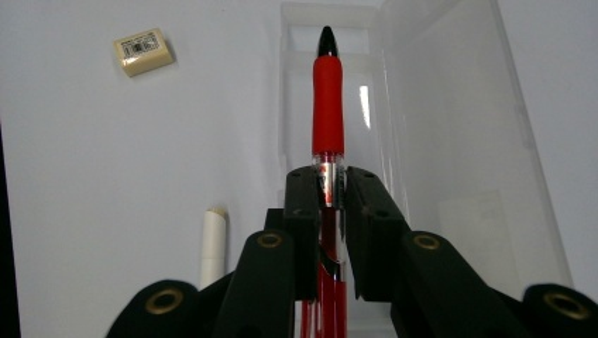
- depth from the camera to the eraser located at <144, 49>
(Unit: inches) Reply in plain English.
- The eraser located at <144, 49> sits 8.1 inches from the camera.
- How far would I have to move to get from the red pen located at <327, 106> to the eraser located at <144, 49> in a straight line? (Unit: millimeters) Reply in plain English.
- The actual distance between the red pen located at <327, 106> and the eraser located at <144, 49> is close to 161 millimeters.
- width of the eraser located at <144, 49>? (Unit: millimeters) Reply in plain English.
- From the image, the width of the eraser located at <144, 49> is estimated at 33 millimeters.
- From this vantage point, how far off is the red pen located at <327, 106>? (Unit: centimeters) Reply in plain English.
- In camera coordinates, the red pen located at <327, 106> has a depth of 10.9 centimeters.
